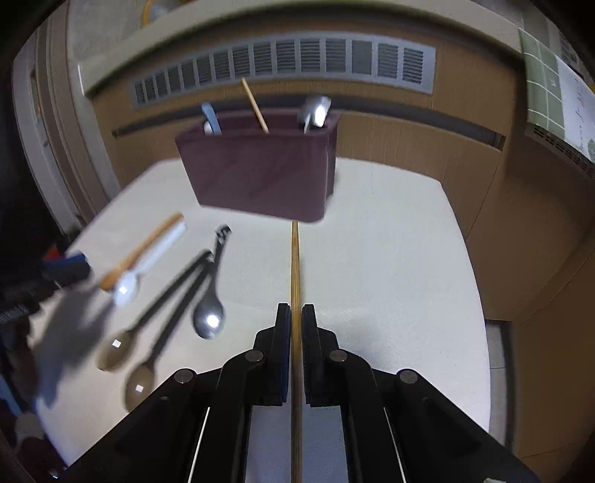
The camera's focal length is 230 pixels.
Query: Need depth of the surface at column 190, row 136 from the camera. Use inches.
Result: I'd say 8.4 in.
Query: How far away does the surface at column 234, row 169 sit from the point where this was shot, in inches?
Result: I'd say 9.1 in.
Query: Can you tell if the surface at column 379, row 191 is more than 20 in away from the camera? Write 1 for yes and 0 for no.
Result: 0
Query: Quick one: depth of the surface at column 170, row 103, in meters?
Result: Somewhere near 0.340 m.
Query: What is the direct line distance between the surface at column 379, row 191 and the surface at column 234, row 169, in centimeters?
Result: Best guess: 19.3 cm.
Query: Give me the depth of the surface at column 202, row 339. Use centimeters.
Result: Its depth is about 16.5 cm.
